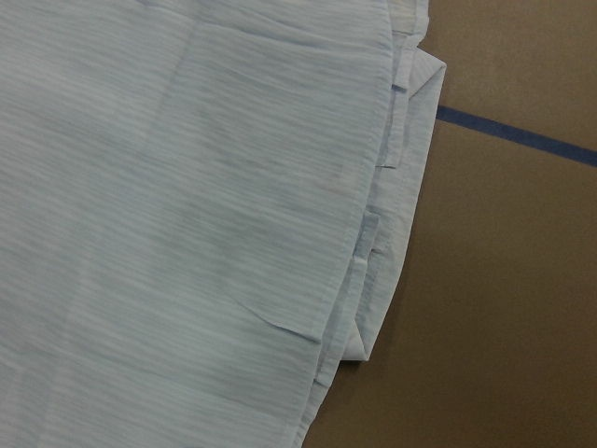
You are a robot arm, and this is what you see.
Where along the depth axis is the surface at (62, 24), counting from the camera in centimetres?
30.4 centimetres

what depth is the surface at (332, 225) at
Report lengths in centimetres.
27.5 centimetres

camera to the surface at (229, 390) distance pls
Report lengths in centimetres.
26.6 centimetres

